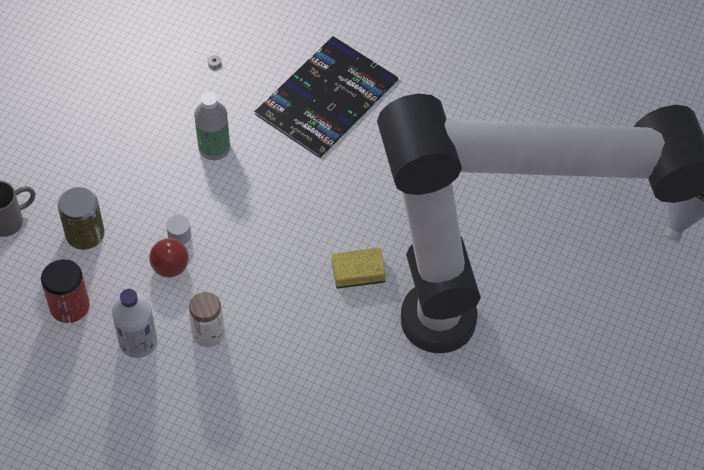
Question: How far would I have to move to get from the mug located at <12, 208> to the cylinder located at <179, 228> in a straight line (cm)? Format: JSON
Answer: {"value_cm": 31}

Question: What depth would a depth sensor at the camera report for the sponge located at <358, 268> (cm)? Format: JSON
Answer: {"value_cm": 300}

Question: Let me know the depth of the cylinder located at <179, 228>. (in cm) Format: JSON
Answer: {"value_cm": 303}

